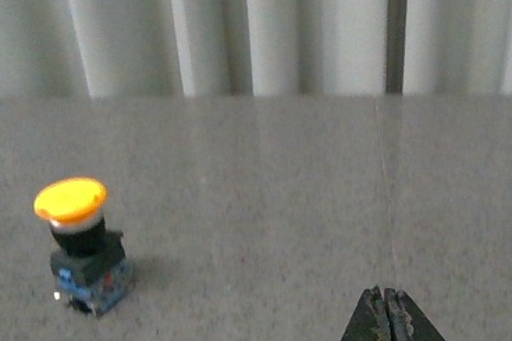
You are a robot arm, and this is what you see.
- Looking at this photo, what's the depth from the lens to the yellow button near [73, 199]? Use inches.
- About 12.0 inches from the camera.
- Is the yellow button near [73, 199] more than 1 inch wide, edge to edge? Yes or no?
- Yes
